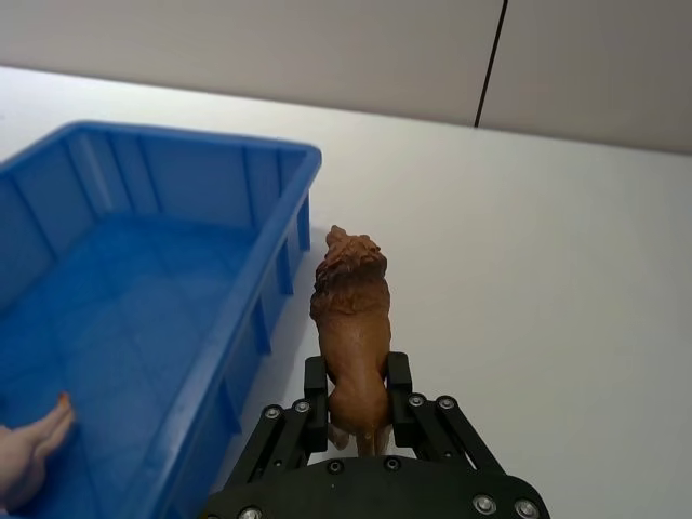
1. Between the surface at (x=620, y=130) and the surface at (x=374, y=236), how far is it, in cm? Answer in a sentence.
The surface at (x=620, y=130) lies at a distance from the surface at (x=374, y=236) of about 32 cm.
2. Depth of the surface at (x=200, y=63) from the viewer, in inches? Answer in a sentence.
Measured from the camera, the surface at (x=200, y=63) is 20 in away.
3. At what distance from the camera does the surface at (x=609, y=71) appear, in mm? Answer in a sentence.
Along the camera's viewing axis, the surface at (x=609, y=71) is 419 mm out.
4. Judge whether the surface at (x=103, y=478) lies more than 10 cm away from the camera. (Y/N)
Y.
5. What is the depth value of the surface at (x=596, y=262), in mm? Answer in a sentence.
The surface at (x=596, y=262) sits 309 mm from the camera.
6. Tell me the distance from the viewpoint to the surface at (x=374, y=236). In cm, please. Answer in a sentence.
Relative to the camera, the surface at (x=374, y=236) sits at a depth of 32 cm.
